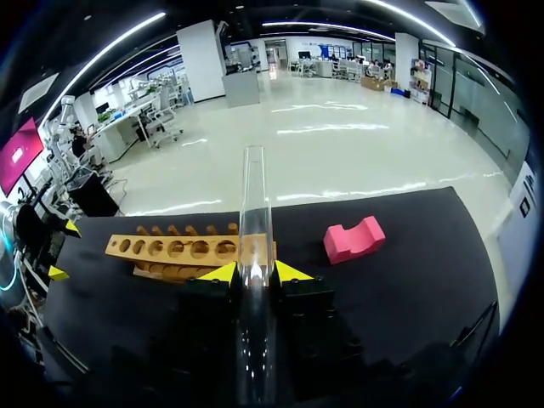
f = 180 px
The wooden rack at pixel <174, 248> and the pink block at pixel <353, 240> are 0.23 metres apart.
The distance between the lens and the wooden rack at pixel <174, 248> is 0.18 metres.
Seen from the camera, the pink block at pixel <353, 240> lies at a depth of 0.22 metres.
